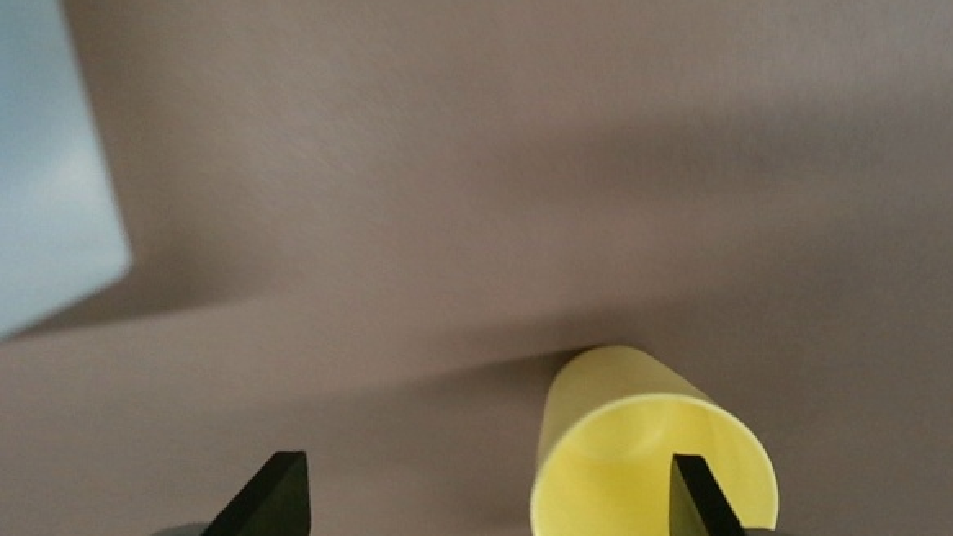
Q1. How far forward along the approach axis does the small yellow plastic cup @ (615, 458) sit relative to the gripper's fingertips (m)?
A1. 0.108 m.

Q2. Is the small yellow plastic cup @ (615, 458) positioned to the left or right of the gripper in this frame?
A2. Right.

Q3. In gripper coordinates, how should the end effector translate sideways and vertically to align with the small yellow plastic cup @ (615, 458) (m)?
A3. Right 0.048 m, down 0.036 m.

